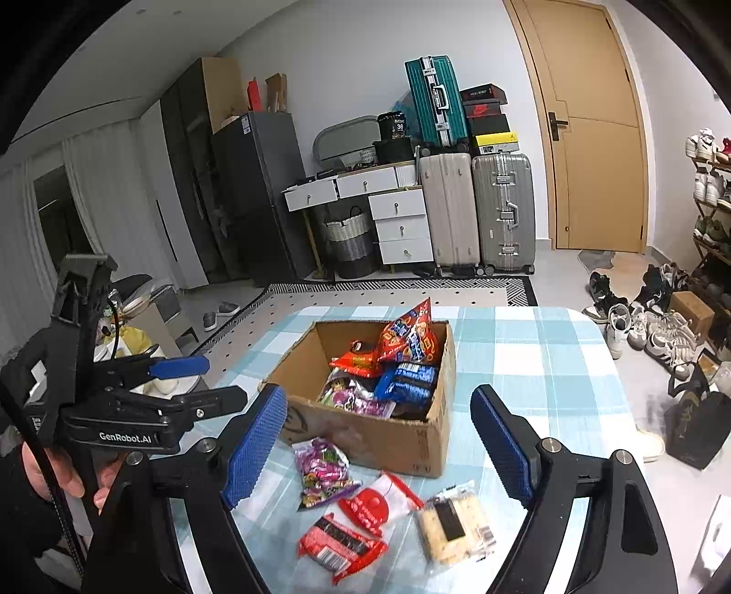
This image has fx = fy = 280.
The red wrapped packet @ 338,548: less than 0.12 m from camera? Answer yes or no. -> no
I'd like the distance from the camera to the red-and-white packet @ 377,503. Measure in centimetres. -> 22.1 cm
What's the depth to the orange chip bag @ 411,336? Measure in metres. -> 0.304 m
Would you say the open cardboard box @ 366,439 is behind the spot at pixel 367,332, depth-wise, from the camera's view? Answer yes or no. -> no
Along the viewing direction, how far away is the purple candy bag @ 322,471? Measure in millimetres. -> 243 mm
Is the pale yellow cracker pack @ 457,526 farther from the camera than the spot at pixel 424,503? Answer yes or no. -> no
